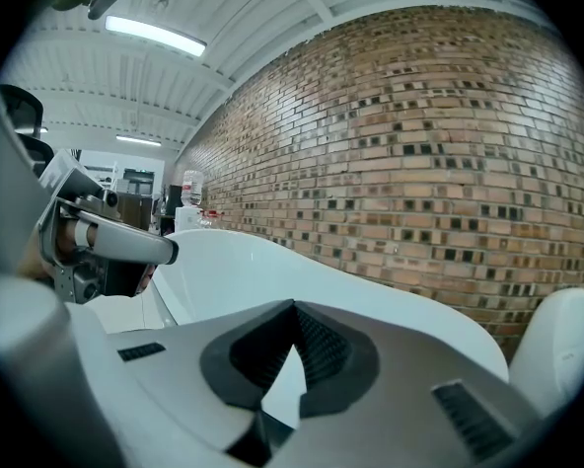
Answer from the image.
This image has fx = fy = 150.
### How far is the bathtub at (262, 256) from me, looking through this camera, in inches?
approximately 35.6 in

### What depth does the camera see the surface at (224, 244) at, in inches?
approximately 33.2 in

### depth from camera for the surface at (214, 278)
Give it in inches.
approximately 29.2 in

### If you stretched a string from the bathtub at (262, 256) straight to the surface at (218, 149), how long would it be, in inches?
approximately 60.5 in

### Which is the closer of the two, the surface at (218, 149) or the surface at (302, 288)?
the surface at (302, 288)

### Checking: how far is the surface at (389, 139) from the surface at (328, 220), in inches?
approximately 18.5 in

